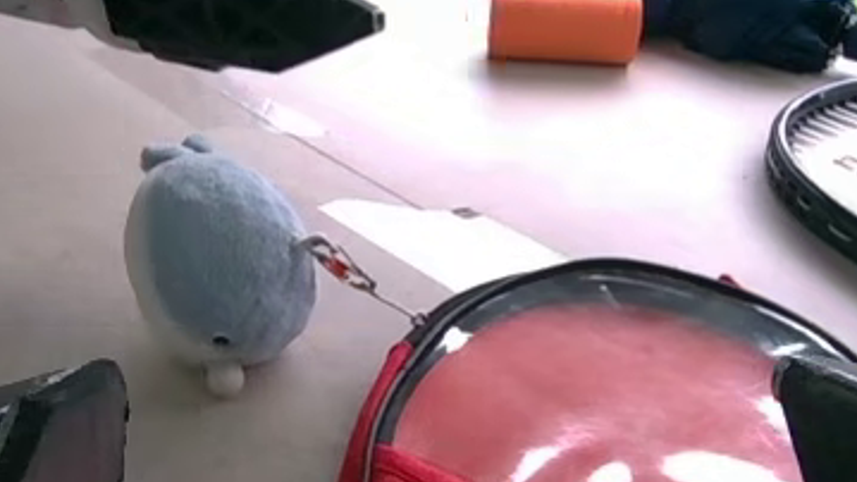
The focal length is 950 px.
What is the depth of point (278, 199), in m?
0.326
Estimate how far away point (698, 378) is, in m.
0.307
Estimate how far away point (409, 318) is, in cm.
35.2
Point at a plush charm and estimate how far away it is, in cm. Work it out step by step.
Location: (218, 258)
Opposite edges: (139, 186), (293, 339)
Size in the image = √((293 - 139)² + (339 - 186)²) = 217 px
Physical size ≈ 7.4 cm
Distance from the camera = focal length · physical size / size in the image = 950 · 7.4 / 217 = 32.4 cm
